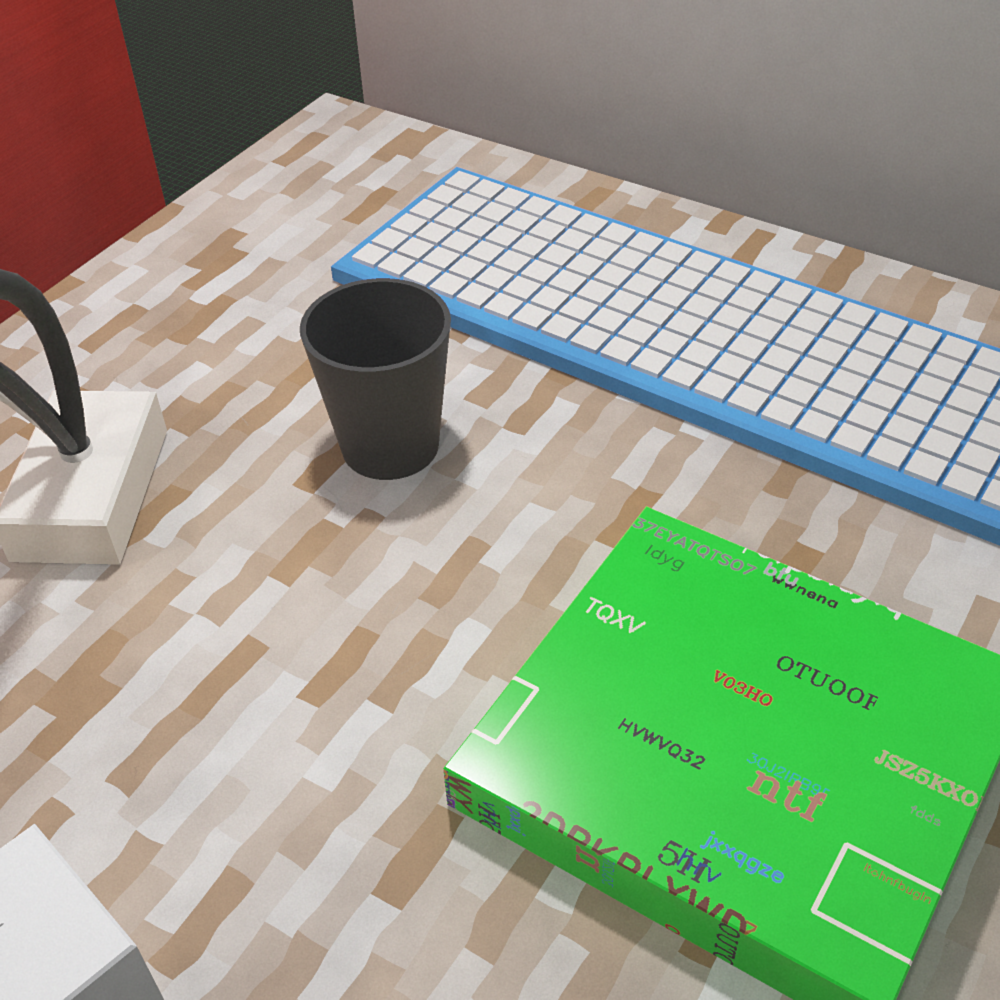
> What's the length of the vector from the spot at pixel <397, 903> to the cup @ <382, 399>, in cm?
Close to 23.1 centimeters.
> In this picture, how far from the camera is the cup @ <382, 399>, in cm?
The depth is 59.9 centimeters.
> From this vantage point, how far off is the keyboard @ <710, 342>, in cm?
About 69.1 centimeters.
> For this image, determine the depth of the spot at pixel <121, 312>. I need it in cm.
Close to 75.4 centimeters.
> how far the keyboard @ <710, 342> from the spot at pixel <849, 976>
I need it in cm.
Estimated: 35.8 centimeters.
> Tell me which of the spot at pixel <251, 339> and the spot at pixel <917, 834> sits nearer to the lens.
Pretty sure it's the spot at pixel <917, 834>.
